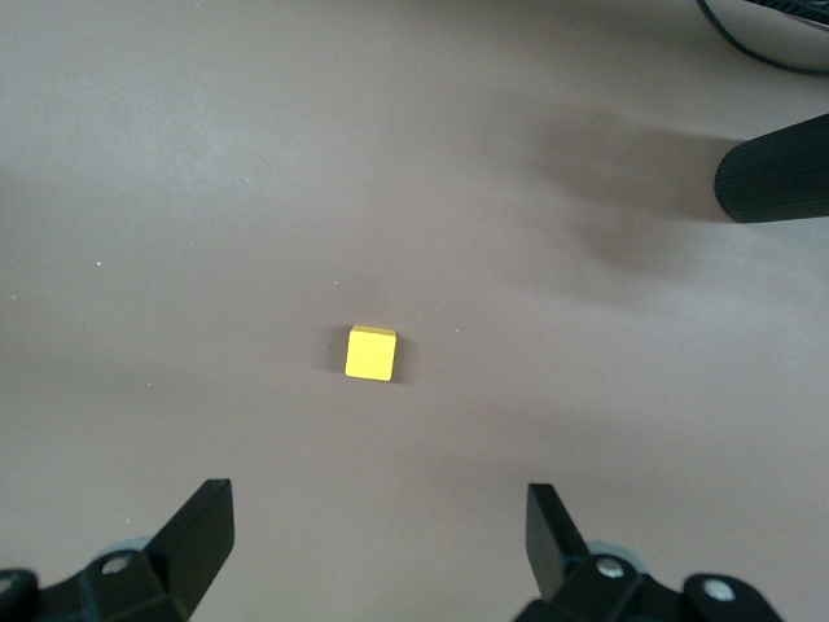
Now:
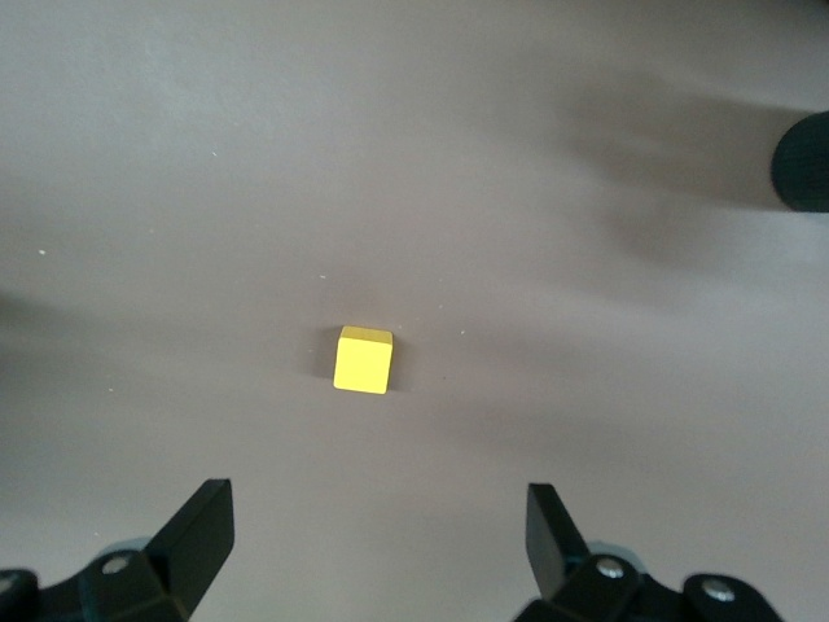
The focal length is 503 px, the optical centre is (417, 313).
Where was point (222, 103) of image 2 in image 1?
[254, 139]
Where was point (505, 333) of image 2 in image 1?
[495, 332]
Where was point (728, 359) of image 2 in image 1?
[695, 354]
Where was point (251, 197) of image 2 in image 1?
[276, 215]
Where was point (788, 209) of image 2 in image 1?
[732, 220]
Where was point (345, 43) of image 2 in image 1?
[355, 91]
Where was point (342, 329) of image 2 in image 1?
[352, 328]
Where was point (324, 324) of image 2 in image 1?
[336, 324]
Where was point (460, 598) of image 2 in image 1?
[462, 589]
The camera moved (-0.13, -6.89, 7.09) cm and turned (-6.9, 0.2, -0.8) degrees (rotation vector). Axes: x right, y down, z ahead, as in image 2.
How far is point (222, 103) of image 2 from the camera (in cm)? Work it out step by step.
In image 1: (254, 139)
Lens distortion: small
Without the rotation = (254, 139) rotated by (6.9, -0.2, 0.8) degrees = (247, 65)
Shift in y = 65 - 103 = -38 px
Pixels from centre = 65 - 313 = -248 px
Depth = (focal length * move down - pixels from centre * move ahead) / shift = (503 * (-6.89) - (-248) * 7.09) / (-38) = (-3465.67 - (-1758.32)) / (-38) = -1707.35 / (-38) = 44.9 cm
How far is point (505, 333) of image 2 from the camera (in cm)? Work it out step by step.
In image 1: (495, 332)
Lens distortion: small
Without the rotation = (495, 332) rotated by (6.9, -0.2, 0.8) degrees = (494, 272)
Shift in y = 272 - 333 = -61 px
Pixels from centre = 272 - 313 = -41 px
Depth = (focal length * move down - pixels from centre * move ahead) / shift = (503 * (-6.89) - (-41) * 7.09) / (-61) = (-3465.67 - (-290.69)) / (-61) = -3174.98 / (-61) = 52.0 cm
